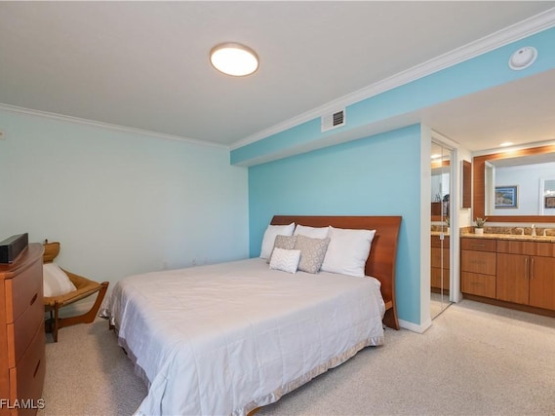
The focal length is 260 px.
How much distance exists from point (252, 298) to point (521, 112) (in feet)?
9.10

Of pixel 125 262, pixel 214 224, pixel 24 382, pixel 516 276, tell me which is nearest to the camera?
pixel 24 382

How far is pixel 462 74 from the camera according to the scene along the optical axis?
187 centimetres

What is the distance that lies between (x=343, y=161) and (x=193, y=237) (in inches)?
102

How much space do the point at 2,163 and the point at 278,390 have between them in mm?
3643

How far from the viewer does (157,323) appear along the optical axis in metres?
1.59

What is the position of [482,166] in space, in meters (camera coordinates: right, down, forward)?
(2.95, -0.60, 3.65)

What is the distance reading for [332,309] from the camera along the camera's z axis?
1.94 metres

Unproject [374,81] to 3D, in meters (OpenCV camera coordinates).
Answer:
(0.87, -1.13, 2.31)

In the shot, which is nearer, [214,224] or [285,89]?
[285,89]

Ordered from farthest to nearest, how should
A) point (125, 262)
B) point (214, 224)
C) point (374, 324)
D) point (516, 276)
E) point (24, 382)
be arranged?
point (214, 224)
point (125, 262)
point (516, 276)
point (374, 324)
point (24, 382)

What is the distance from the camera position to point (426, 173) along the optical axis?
2.58m

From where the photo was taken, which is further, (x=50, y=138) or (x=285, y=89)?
(x=50, y=138)

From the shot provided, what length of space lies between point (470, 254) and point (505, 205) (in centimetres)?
91

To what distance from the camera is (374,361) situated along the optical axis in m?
2.09

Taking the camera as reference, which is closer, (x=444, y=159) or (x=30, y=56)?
(x=30, y=56)

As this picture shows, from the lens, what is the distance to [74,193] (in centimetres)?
336

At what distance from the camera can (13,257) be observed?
1.37 metres

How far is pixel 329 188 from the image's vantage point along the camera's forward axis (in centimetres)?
341

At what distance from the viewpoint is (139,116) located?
10.5 feet

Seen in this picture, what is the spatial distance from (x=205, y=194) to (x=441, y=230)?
351 centimetres

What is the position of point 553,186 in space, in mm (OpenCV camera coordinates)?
(3458, -267, 3129)

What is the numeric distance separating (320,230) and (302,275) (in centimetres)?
64
